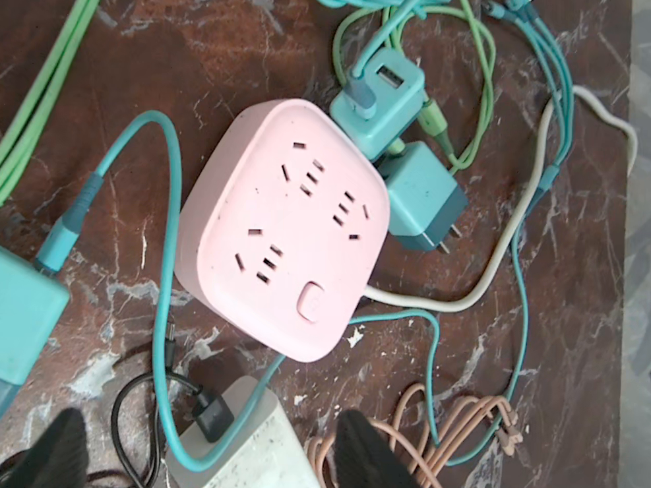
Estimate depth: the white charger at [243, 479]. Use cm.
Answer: 20.2 centimetres.
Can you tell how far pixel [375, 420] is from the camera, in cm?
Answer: 28.9 centimetres.
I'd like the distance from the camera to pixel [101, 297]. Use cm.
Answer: 17.4 centimetres.
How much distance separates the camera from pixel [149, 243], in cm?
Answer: 18.5 centimetres.
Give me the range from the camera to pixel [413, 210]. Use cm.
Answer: 26.2 centimetres.
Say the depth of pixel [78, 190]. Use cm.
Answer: 15.9 centimetres.
